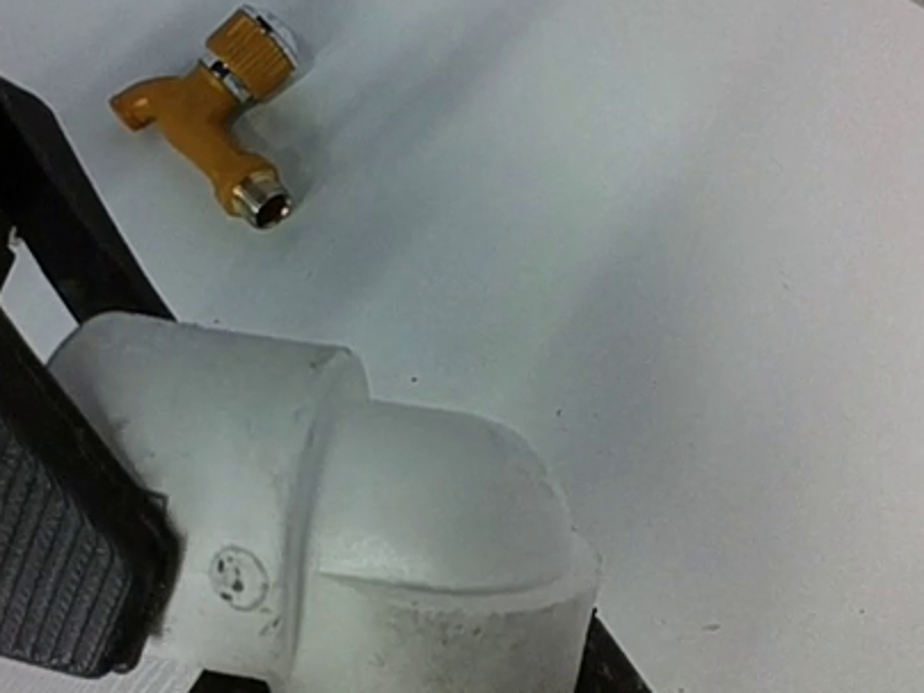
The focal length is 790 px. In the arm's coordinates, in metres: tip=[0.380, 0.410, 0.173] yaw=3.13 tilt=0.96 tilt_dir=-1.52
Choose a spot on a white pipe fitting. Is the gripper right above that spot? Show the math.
White pipe fitting: pixel (389, 566)
Spot straight below the gripper: (428, 653)
Error right in the picture ~ 0.000 m
Error up in the picture ~ 0.008 m
Picture right, in the arm's axes = (cos(yaw), sin(yaw)) = (cos(3.13), sin(3.13)) = (-1.000, 0.012)
Picture up, in the arm's axes = (-sin(yaw), cos(yaw)) = (-0.012, -1.000)
Move = error right * picture right + error up * picture up = 0.000 * (-1.000, 0.012) + 0.008 * (-0.012, -1.000) = (0.000, -0.008) m
New position = tip + move = (0.380, 0.410) + (0.000, -0.008) = (0.380, 0.402) m
Distance to move = sqrt(0.000**2 + (-0.008)**2) = 0.008 m
Lined up (within 0.02 m)? 0.008 < 0.02, so yes
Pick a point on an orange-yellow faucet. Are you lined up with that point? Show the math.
Orange-yellow faucet: pixel (248, 65)
Spot straight below the gripper: (428, 653)
Error right in the picture ~ -0.086 m
Error up in the picture ~ 0.232 m
Picture right, in the arm's axes = (cos(yaw), sin(yaw)) = (cos(3.13), sin(3.13)) = (-1.000, 0.012)
Picture up, in the arm's axes = (-sin(yaw), cos(yaw)) = (-0.012, -1.000)
Move = error right * picture right + error up * picture up = -0.086 * (-1.000, 0.012) + 0.232 * (-0.012, -1.000) = (0.083, -0.233) m
New position = tip + move = (0.380, 0.410) + (0.083, -0.233) = (0.463, 0.177) m
Distance to move = sqrt(0.083**2 + (-0.233)**2) = 0.247 m
Lined up (within 0.02 m)? 0.247 >= 0.02, so no
